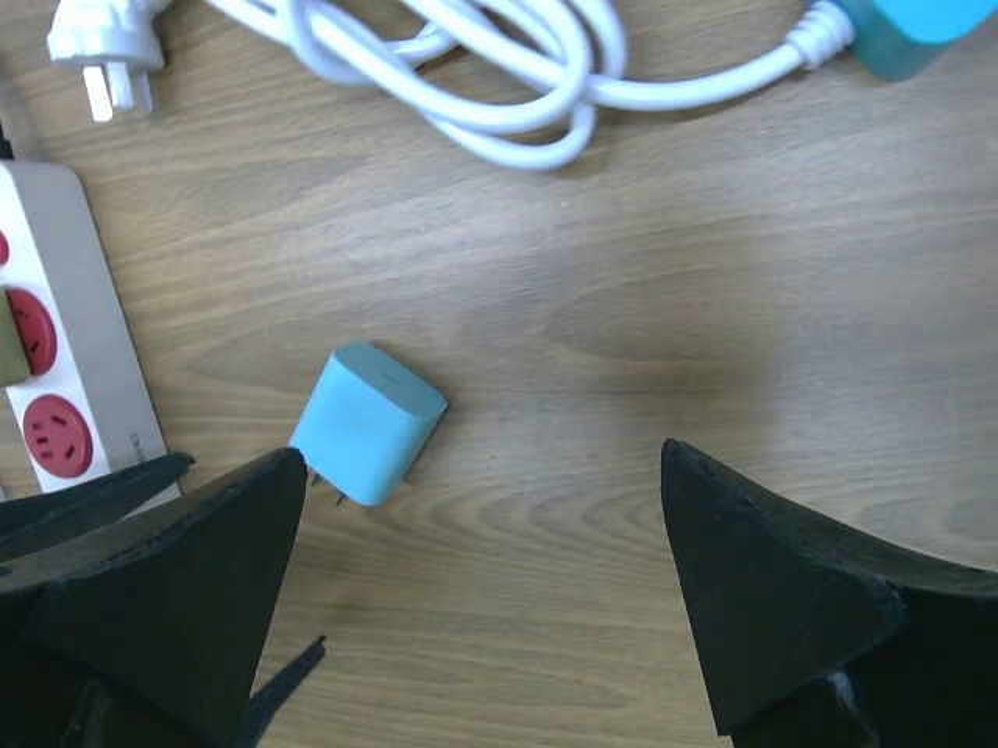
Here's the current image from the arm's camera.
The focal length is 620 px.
[request] To bring the white power strip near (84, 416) into the middle of the view after focusing on the teal adapter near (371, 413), should I tell the operator to pan right or left?
[reply] left
[request] Suppose a detector swapped the horizontal pixel positions of the white power strip and the teal adapter, with x growing rightward. Would the x-value it gives the white power strip be too small or too large?
[reply] too large
